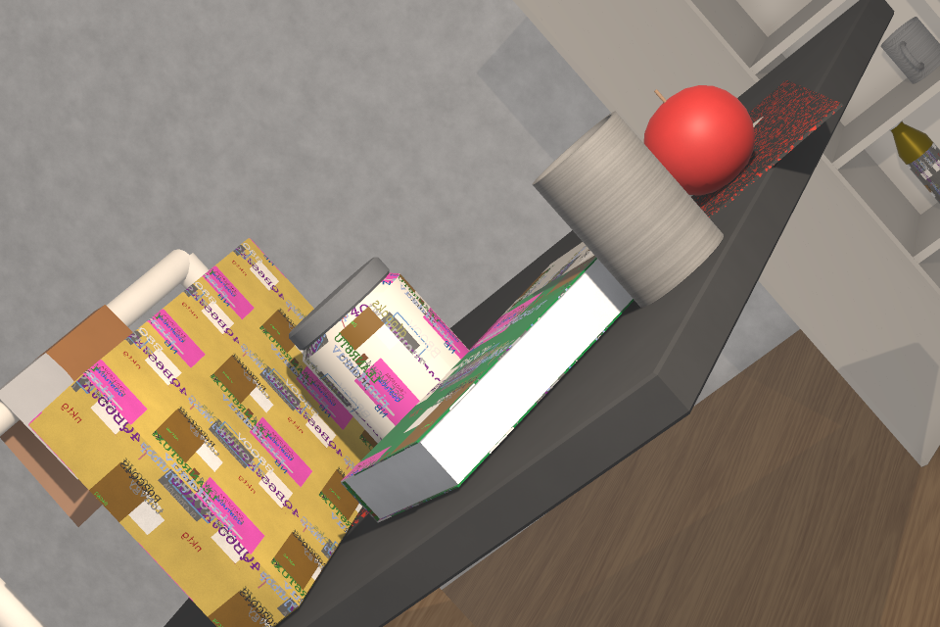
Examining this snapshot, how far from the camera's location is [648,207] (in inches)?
41.14

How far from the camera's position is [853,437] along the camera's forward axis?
3.38 meters

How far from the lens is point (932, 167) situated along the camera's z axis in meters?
3.17

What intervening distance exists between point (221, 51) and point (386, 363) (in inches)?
135.63

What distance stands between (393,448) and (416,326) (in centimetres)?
15.2

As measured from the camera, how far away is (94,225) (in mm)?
4811

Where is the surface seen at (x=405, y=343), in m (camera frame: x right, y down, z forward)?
(-0.042, 0.020, 1.198)

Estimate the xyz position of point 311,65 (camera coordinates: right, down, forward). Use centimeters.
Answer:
(-39.0, -61.1, 446.9)

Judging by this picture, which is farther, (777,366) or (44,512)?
(44,512)

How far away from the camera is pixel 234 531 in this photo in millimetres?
1086

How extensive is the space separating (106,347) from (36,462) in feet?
0.35

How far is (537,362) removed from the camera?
1067 mm

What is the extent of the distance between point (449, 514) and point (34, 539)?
447.9 centimetres

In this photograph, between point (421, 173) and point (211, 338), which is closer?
point (211, 338)

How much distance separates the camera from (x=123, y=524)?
109.5 cm

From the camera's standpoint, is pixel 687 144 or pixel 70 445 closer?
pixel 70 445

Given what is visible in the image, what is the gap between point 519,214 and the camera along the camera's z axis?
14.627 feet
